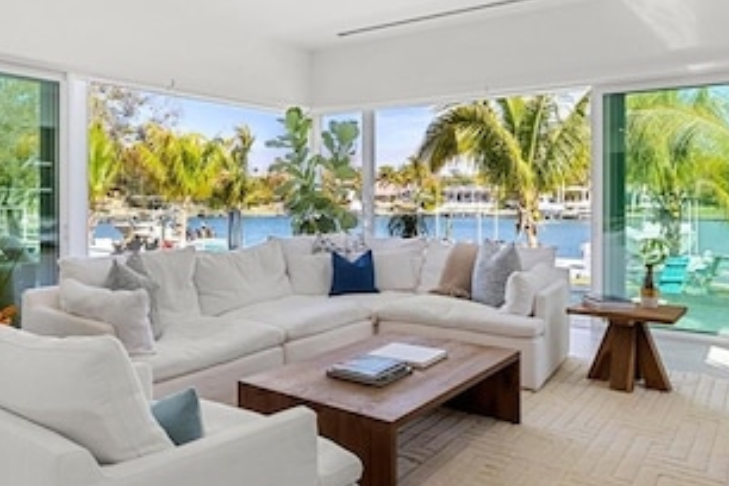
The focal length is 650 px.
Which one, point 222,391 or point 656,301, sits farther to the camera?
point 656,301

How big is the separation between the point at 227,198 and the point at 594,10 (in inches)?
166

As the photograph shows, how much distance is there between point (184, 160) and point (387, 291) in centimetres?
327

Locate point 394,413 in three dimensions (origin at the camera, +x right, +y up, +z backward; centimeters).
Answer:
(10, -66, -265)

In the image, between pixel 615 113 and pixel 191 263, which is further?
pixel 615 113

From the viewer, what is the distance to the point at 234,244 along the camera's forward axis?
7.06m

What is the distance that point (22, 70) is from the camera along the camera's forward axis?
470 cm

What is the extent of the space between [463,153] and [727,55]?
3024mm

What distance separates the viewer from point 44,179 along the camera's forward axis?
16.3 ft

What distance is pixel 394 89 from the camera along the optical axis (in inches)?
280

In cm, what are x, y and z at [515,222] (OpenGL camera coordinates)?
(173, 28, -786)

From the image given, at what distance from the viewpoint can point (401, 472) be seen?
121 inches

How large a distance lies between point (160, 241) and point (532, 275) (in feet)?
14.0

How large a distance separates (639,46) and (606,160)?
104 cm

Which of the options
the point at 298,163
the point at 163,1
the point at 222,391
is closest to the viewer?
the point at 222,391

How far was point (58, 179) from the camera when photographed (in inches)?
197

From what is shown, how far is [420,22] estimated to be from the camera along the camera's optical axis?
21.4 ft

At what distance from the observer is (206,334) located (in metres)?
3.84

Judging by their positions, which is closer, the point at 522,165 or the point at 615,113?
the point at 615,113

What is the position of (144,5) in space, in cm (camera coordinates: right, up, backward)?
(-201, 216, -551)

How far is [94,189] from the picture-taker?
6.07 meters

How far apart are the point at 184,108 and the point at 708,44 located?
16.2 feet

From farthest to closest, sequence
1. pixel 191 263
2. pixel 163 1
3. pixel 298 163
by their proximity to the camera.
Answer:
1. pixel 298 163
2. pixel 163 1
3. pixel 191 263
